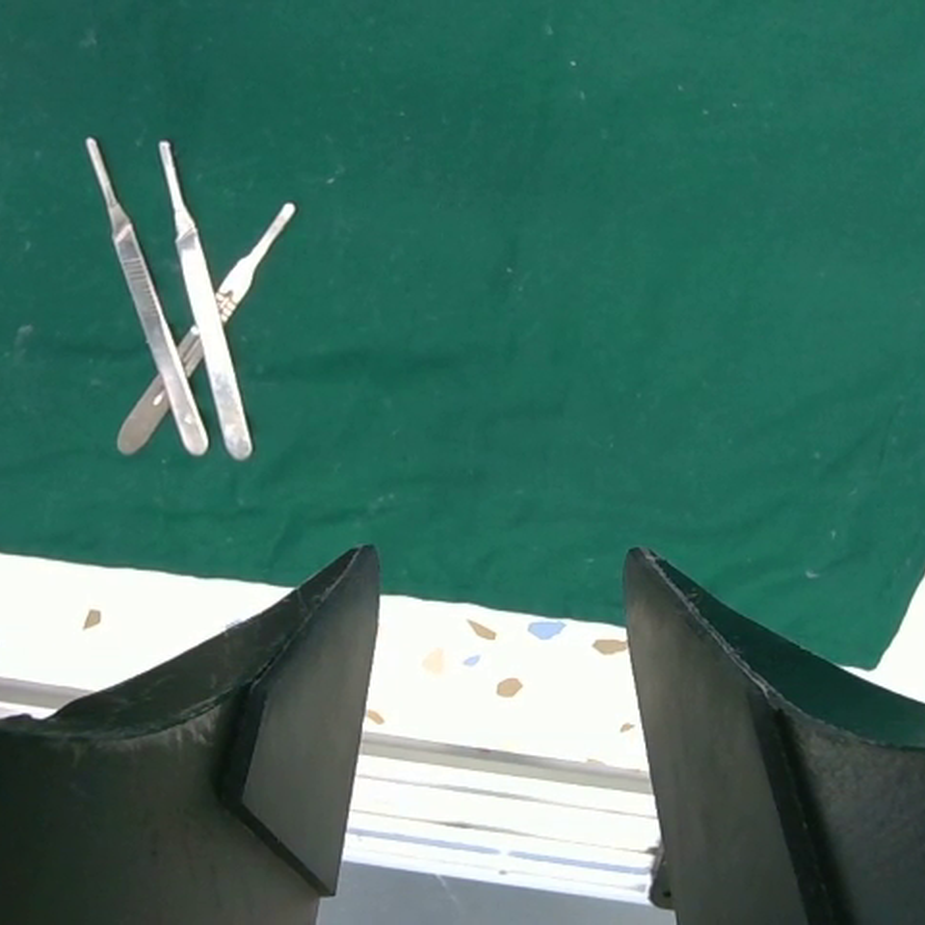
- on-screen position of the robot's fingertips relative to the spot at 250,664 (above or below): above
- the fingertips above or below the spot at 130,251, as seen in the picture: below
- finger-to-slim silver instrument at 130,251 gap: 22 cm
